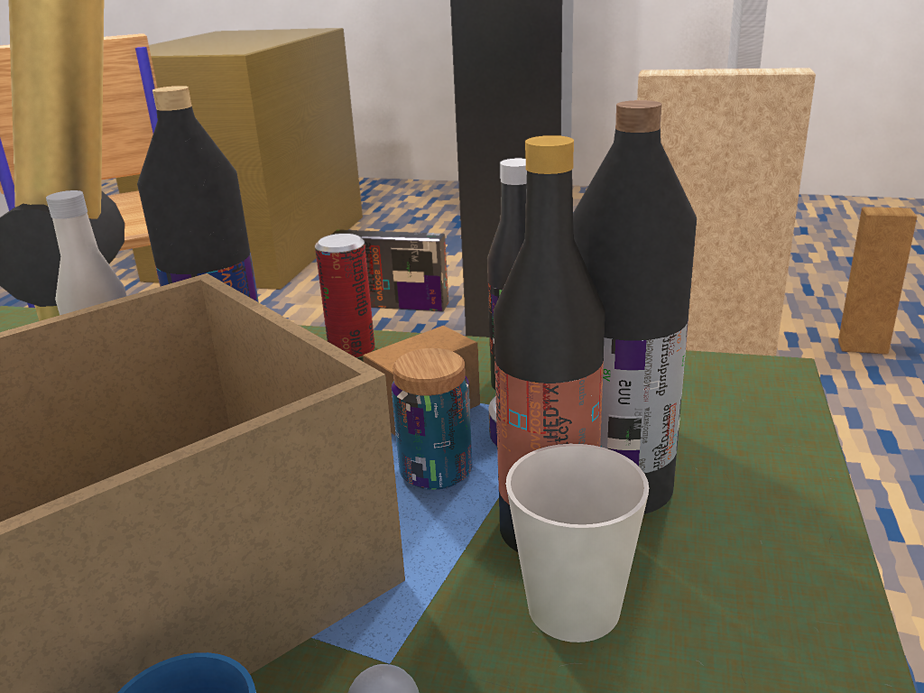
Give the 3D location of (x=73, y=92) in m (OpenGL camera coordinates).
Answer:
(-0.366, 0.240, -0.768)

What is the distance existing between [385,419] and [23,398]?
0.297 meters

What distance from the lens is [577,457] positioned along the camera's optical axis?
1.819 feet

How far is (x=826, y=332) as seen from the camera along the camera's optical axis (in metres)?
2.276

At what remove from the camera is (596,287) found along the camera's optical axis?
57.3cm

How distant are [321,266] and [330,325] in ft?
0.224

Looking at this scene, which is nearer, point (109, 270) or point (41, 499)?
point (41, 499)

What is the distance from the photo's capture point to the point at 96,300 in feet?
2.404

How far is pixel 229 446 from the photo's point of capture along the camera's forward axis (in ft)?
1.499

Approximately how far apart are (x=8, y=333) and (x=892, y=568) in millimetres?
1428

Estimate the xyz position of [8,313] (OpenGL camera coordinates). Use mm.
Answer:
(-603, 44, -1083)

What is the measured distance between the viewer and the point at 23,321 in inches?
41.57

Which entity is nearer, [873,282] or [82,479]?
[82,479]

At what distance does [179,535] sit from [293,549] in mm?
81

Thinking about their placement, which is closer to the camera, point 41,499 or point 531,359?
point 531,359

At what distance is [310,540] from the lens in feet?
1.703

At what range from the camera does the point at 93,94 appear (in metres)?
0.786

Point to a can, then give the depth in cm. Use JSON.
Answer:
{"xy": [346, 293], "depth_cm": 87.4}
